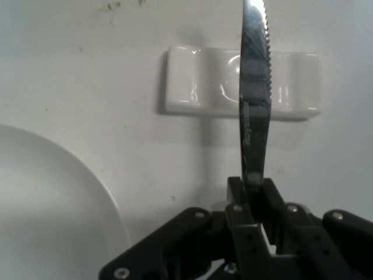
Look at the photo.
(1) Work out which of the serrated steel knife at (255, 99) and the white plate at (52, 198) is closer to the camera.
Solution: the serrated steel knife
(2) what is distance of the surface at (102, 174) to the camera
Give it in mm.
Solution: 239 millimeters
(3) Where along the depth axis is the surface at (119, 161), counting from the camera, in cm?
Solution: 24 centimeters
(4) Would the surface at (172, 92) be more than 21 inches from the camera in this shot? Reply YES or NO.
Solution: NO
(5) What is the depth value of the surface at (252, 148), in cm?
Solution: 16 centimeters
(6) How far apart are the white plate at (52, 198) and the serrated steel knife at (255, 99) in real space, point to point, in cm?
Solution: 15 centimeters
